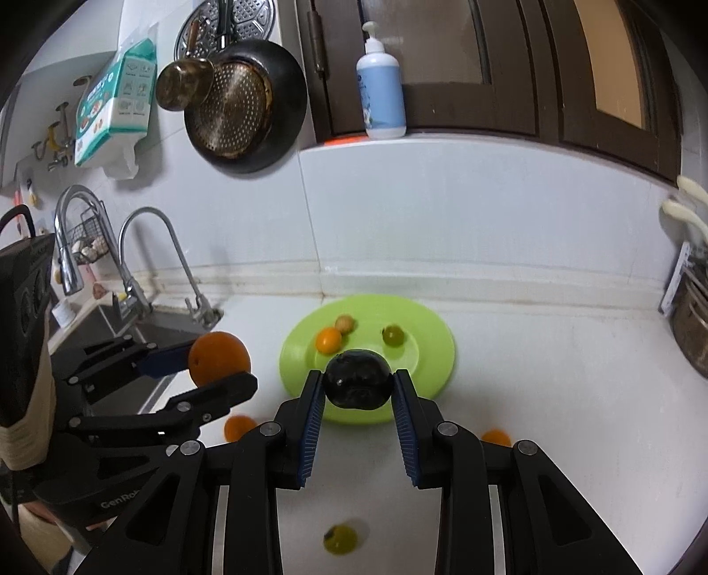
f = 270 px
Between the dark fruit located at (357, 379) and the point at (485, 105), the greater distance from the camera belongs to the point at (485, 105).
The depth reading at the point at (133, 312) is 550mm.
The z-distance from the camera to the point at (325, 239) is 428mm.
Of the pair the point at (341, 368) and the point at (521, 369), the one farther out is the point at (521, 369).
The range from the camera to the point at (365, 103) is 298mm.
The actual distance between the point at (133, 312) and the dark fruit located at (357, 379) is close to 744mm.
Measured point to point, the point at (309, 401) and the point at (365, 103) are 370mm apart.
